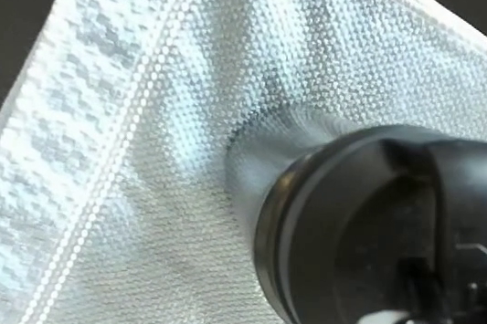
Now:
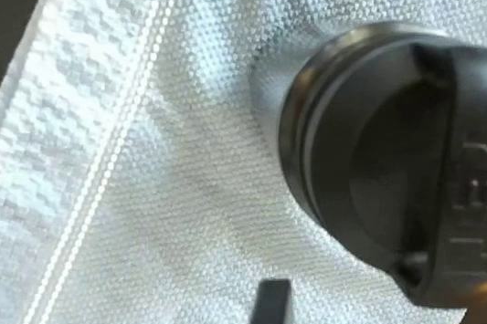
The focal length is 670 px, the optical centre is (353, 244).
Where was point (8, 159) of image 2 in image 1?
out of view
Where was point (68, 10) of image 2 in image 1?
[47, 88]
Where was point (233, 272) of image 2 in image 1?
out of view
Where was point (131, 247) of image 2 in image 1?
[97, 322]
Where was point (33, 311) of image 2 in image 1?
out of view
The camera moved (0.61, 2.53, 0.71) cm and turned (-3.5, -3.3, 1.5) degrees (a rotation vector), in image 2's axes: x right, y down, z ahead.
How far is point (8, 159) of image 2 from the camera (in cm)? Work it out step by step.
In image 1: out of view, so can't triangulate
Depth by eye ~ 40.6 cm
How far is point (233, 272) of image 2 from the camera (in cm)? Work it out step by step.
In image 1: out of view, so can't triangulate
Depth by eye ~ 45.8 cm
